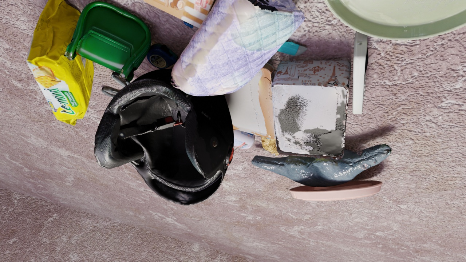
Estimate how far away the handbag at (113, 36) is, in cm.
60.8
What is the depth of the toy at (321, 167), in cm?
81.3
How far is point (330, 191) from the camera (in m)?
0.84
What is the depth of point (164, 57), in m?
0.66
